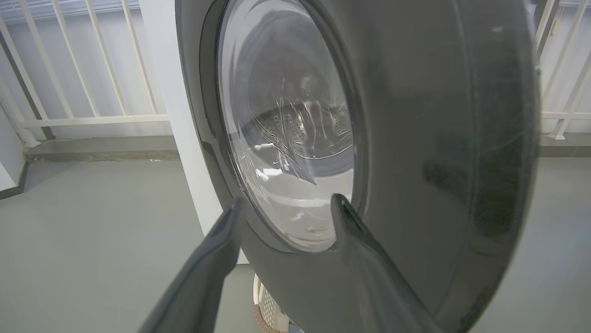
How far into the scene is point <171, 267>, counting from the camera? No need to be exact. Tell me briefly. Point <171, 267> is at a depth of 65 centimetres.
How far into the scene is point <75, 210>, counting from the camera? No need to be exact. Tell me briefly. Point <75, 210> is at a depth of 90 centimetres.
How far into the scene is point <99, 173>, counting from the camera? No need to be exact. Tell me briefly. Point <99, 173> is at a depth of 116 centimetres.
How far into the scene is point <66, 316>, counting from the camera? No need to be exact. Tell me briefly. Point <66, 316> is at a depth of 53 centimetres.
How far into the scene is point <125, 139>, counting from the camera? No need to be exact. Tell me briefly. Point <125, 139> is at a depth of 137 centimetres.
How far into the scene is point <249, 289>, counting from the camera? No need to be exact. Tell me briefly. Point <249, 289> is at a depth of 58 centimetres.
